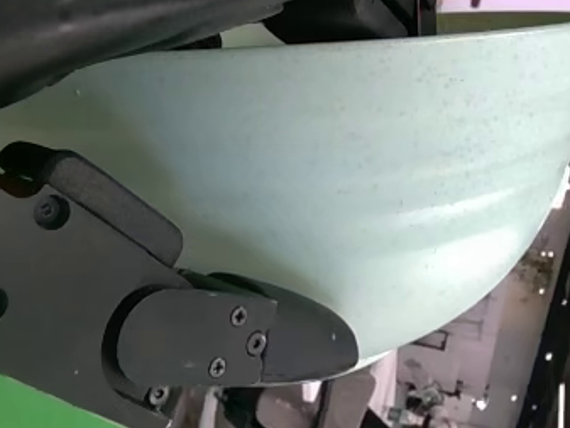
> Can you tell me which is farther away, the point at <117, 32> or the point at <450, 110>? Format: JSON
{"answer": "point at <450, 110>"}
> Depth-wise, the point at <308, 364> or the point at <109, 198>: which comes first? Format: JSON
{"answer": "point at <109, 198>"}
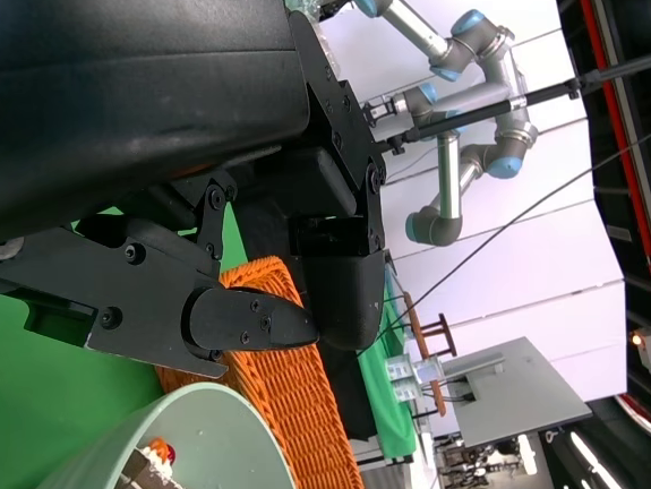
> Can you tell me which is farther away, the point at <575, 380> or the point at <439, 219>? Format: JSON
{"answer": "point at <575, 380>"}
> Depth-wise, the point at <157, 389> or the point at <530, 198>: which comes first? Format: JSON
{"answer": "point at <157, 389>"}
